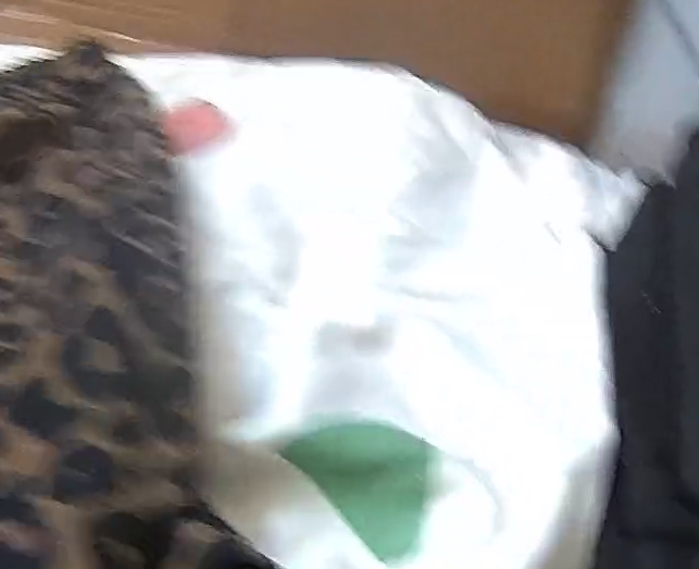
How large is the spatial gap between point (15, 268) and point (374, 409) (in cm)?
12.8

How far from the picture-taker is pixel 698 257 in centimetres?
31.1

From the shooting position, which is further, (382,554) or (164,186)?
(164,186)

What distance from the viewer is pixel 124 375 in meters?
0.228

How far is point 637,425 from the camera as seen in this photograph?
0.255m

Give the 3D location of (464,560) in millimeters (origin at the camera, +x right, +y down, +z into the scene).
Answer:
(32, 76, 215)

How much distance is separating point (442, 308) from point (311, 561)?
0.415 ft

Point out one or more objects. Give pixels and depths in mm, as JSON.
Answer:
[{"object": "white sheet", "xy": [419, 284], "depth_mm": 320}]

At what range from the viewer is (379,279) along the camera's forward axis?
31.7 centimetres

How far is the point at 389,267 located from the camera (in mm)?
324

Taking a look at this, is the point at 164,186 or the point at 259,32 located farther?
the point at 259,32

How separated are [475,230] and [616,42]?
0.160 meters

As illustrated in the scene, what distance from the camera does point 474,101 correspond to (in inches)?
18.43

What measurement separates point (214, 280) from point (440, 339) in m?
0.087

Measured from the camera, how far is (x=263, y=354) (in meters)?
0.273

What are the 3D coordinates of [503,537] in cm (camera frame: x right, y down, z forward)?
(4.5, 7.2, 22.2)

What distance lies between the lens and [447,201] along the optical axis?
364 millimetres

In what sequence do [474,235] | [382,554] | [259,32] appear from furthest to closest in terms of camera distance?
[259,32] > [474,235] > [382,554]
